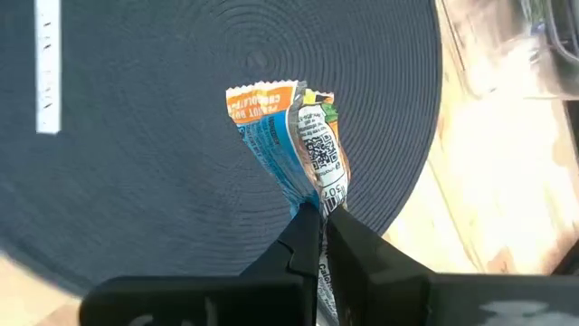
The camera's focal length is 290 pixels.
- How much farther away does point <454, 170> sit than point <352, 28> (millimetres)? Number only.
= 63
- the depth at point <66, 150> (millimetres)? Number only.
= 171
- distance from camera to point <199, 249> (millimetres)? Number only.
= 205
